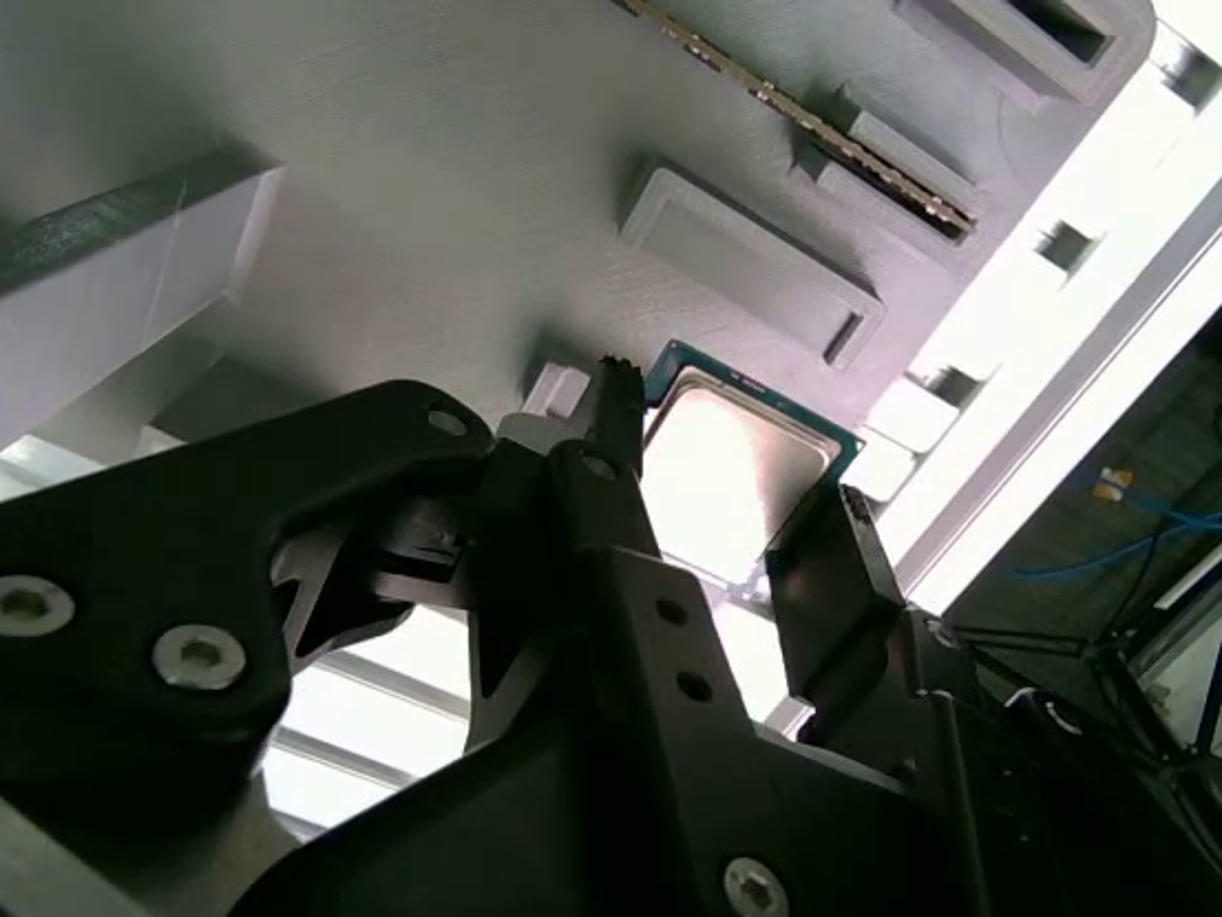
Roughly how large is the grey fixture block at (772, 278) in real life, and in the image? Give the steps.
Actual size: about 5.8 cm
Edge pixels: (638, 198), (870, 337)
Size in pixels = sqrt((870 - 638)^2 + (337 - 198)^2) = 270 px
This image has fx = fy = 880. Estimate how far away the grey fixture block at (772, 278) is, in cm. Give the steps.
Depth = focal length * actual size / size in pixels = 880 * 5.8 / 270 = 18.9 cm
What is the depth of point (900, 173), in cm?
16.2
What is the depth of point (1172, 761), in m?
0.993
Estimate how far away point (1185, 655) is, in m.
1.178
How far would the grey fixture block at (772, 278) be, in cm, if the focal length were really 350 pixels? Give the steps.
Depth = focal length * actual size / size in pixels = 350 * 5.8 / 270 = 7.5 cm
